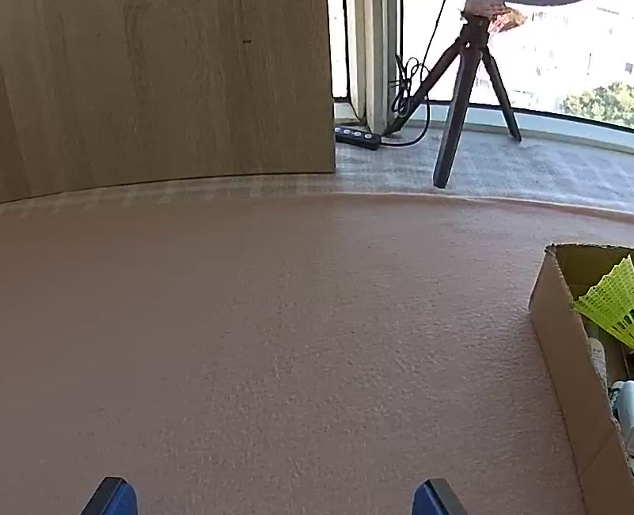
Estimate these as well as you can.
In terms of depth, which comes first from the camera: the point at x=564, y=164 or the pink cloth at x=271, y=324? The pink cloth at x=271, y=324
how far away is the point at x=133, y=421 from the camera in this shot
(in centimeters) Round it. 30 centimeters
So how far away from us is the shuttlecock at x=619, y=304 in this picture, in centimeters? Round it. 30 centimeters
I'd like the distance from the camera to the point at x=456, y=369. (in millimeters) 327 millimeters
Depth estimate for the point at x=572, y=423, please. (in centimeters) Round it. 27 centimeters
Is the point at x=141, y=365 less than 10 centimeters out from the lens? No
